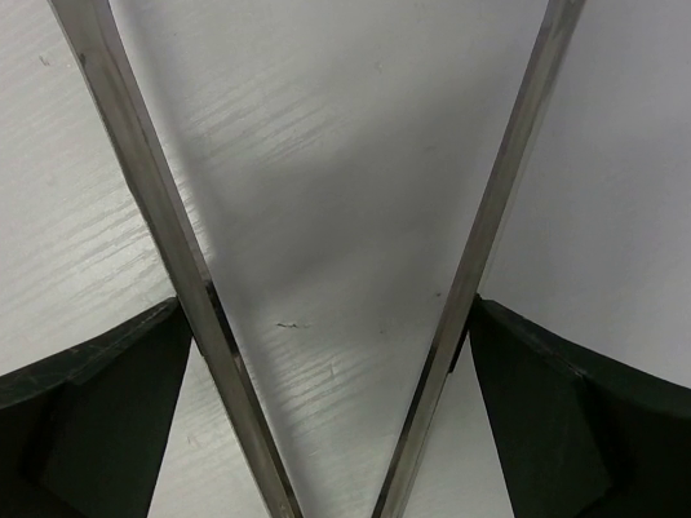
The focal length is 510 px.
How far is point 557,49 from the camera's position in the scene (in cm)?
13.7

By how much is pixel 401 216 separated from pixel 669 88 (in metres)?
0.08

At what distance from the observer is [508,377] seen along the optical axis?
119 millimetres

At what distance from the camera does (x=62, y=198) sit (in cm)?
14.7

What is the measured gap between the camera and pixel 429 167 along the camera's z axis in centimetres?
14.5

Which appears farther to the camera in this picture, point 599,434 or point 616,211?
point 616,211

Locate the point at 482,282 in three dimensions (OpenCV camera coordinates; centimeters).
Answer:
(4.1, 0.7, 15.5)

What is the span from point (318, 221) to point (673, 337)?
0.12 metres

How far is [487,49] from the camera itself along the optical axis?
0.448 ft

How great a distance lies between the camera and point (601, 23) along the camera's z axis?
135 millimetres

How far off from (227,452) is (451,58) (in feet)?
0.46

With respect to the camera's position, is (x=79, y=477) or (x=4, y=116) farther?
(x=4, y=116)

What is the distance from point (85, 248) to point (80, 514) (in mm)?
86

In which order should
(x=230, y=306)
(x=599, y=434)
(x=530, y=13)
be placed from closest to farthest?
(x=599, y=434) < (x=530, y=13) < (x=230, y=306)

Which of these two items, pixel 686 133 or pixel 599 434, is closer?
pixel 599 434

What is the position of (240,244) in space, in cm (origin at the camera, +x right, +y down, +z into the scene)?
(-3.1, -0.4, 15.1)

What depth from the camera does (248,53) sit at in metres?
0.14

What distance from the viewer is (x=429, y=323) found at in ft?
0.52

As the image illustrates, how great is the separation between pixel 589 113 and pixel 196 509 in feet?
0.58

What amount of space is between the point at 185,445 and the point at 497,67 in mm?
152

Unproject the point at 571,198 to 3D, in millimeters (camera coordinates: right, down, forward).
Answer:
(65, -18, 148)

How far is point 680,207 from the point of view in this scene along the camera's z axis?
149 millimetres

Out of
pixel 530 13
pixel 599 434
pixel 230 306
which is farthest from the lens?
pixel 230 306
